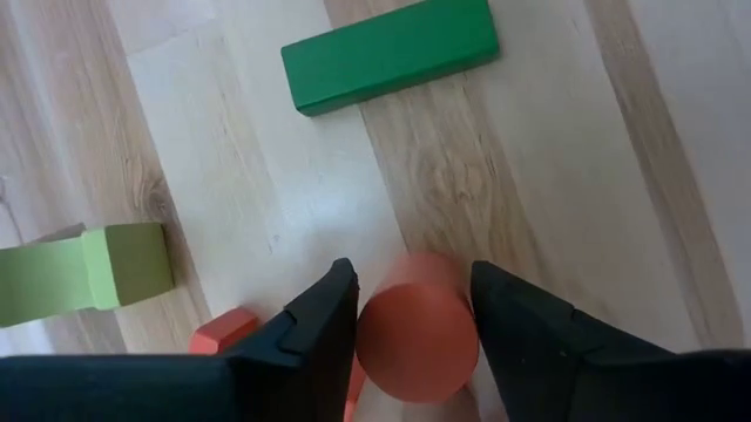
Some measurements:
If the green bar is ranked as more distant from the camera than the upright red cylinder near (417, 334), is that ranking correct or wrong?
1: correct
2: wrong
1: correct
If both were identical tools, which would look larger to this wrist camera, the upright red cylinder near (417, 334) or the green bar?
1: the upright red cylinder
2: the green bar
1: the upright red cylinder
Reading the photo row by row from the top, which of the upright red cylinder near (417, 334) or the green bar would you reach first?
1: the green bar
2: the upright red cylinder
1: the green bar
